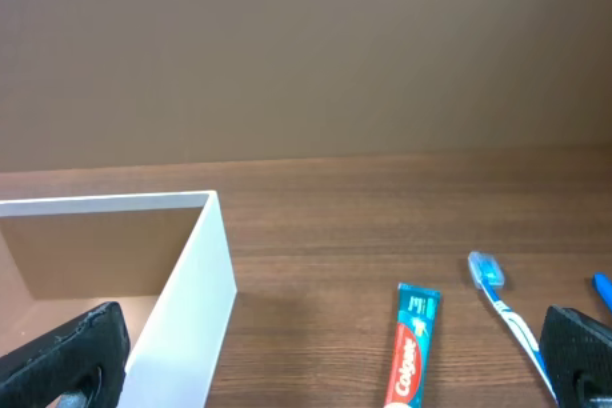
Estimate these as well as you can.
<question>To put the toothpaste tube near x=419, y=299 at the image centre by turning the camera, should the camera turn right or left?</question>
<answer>Right</answer>
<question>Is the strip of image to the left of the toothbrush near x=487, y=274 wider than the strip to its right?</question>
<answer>Yes</answer>
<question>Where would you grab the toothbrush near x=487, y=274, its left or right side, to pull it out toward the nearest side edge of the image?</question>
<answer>Right</answer>
